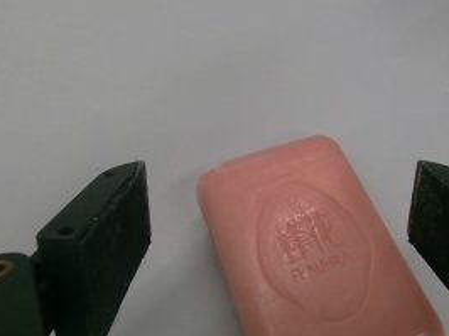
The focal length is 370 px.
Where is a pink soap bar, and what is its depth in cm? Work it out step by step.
Pixel: (331, 304)
Edges: (232, 295), (392, 240)
Apparent size = sqrt((392 - 232)**2 + (295 - 240)**2) = 169 px
Real size ~ 5.0 cm
Depth = focal length * real size / apparent size = 370 * 5.0 / 169 = 10.9 cm
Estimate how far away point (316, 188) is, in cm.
11.7
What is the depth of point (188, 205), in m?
0.14
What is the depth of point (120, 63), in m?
0.18
